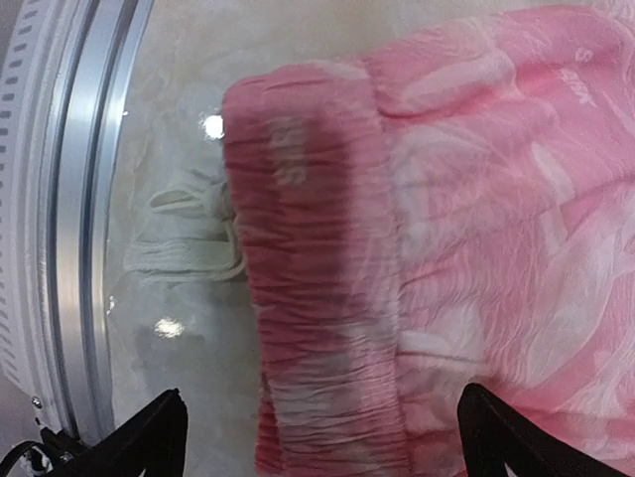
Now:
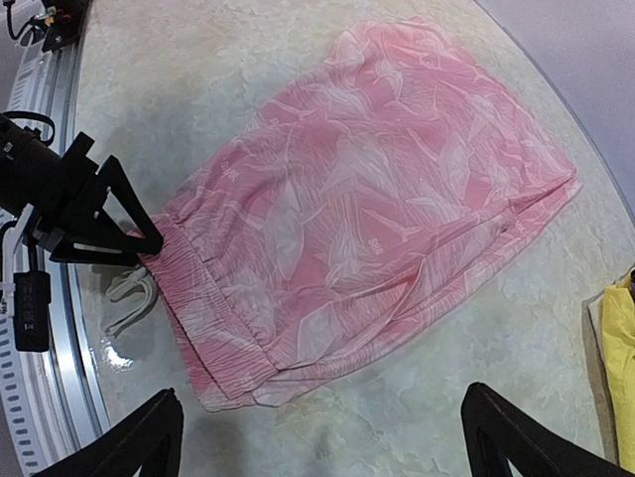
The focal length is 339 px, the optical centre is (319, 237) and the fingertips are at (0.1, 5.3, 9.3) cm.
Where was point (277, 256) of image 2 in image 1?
[540, 332]
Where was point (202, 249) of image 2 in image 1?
[416, 232]
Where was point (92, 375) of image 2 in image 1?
[101, 318]
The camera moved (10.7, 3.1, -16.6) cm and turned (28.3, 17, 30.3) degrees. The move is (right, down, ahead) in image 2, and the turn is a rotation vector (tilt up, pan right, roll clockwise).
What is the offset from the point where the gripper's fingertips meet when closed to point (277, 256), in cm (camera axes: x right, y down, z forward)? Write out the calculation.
Match in image 1: (540, 332)
Lens distortion: noticeable, but triangulation still works here
Corrected for the turn = (540, 332) rotated by (-28.3, -17, -30.3) degrees = (506, 396)
Shift in x = 506 - 277 = 229 px
Pixels from centre = 506 - 319 = 187 px
Depth = (focal length × move right - pixels from centre × move ahead) / shift = (339 × 10.7 - 187 × (-16.6)) / 229 = (3627.3 - (-3104.2)) / 229 = 6731.5 / 229 = 29.4 cm
Right of the camera = (x - centre x) × depth / focal length = (277 - 319) × 29.4 / 339 = -3.6 cm
Down from the camera = (y - centre y) × depth / focal length = (256 - 237) × 29.4 / 339 = 1.6 cm
From the fingertips = (right, down, depth) - fingertips = (-3.6, 1.6, 29.4) - (0.1, 5.3, 9.3) = (-3.7, -3.7, 20.1) cm
Between the fingers? no
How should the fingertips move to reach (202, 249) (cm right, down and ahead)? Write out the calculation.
Match in image 1: (416, 232)
Lens distortion: small
Corrected for the turn = (416, 232) rotated by (-28.3, -17, -30.3) degrees = (349, 375)
Shift in x = 349 - 202 = 147 px
Pixels from centre = 349 - 319 = 30 px
Depth = (focal length × move right - pixels from centre × move ahead) / shift = (339 × 10.7 - 30 × (-16.6)) / 147 = (3627.3 - (-498)) / 147 = 4125.3 / 147 = 28.1 cm
Right of the camera ≈ -10.0 cm
Down from the camera ≈ 1.1 cm
From the fingertips = (right, down, depth) - fingertips = (-10.0, 1.1, 28.1) - (0.1, 5.3, 9.3) = (-10.1, -4.2, 18.8) cm
Between the fingers? no
